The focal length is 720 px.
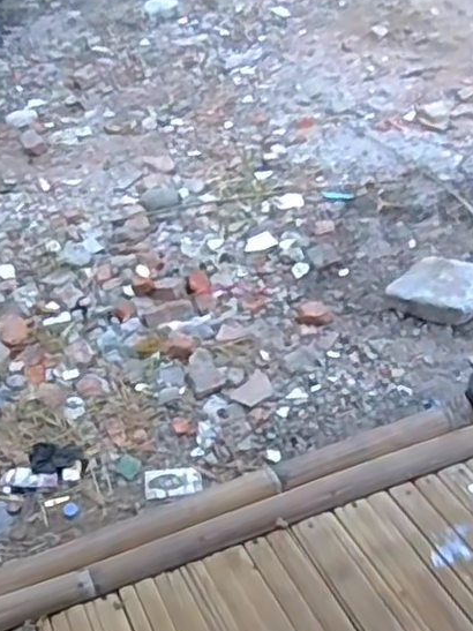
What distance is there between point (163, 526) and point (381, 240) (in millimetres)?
1502

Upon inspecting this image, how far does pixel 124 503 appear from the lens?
1.475 m

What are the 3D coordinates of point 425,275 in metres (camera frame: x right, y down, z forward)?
(0.457, -0.093, 1.855)

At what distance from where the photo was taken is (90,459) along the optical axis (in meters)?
1.558

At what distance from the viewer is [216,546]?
0.704 metres

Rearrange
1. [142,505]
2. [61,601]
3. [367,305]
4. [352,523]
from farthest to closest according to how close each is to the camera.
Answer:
[367,305]
[142,505]
[352,523]
[61,601]

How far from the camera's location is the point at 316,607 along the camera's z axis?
25.69 inches

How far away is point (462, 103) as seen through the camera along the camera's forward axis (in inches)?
104.92

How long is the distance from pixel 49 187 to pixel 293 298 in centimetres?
98.0

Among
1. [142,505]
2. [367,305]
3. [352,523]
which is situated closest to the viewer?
[352,523]

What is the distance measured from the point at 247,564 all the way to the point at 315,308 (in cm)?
124.2

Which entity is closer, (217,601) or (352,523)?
(217,601)

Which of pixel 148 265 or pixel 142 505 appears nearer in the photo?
pixel 142 505

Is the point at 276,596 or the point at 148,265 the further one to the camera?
the point at 148,265

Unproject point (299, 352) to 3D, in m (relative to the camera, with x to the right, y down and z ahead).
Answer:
(0.149, 0.092, 1.772)

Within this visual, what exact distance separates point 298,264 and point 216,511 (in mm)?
1326

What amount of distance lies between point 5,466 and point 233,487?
0.938 meters

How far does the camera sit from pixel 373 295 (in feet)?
6.302

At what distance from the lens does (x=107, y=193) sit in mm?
2328

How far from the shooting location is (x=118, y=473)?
1.535 m

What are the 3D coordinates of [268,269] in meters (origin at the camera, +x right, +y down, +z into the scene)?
(0.082, -0.120, 2.004)

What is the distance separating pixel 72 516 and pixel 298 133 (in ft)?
5.379

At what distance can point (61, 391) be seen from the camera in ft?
5.560
